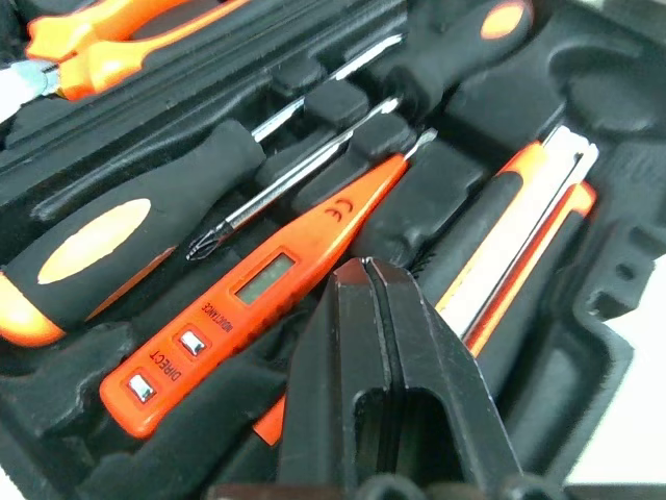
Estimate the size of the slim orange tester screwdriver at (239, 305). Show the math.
Actual span ≈ 10.3 cm
Edge pixels: (114, 419), (403, 157)
Apparent span = √((403 − 114)² + (419 − 157)²) = 390 px
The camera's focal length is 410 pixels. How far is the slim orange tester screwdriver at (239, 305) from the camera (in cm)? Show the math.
Depth = focal length × actual span ÷ apparent span = 410 × 10.3 ÷ 390 = 10.8 cm
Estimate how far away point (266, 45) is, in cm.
14.2
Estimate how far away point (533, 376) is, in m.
0.095
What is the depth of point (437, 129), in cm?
14.7
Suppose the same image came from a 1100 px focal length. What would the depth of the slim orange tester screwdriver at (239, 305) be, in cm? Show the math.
Depth = focal length × actual span ÷ apparent span = 1100 × 10.3 ÷ 390 = 29.1 cm
